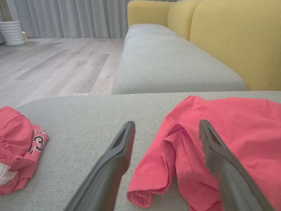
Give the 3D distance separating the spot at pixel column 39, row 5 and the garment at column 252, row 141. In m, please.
4.25 m.
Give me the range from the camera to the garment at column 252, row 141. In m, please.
0.22 m.
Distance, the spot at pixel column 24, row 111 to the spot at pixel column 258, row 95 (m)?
0.60 m.
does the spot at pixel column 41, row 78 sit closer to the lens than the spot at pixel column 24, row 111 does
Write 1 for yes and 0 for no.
0
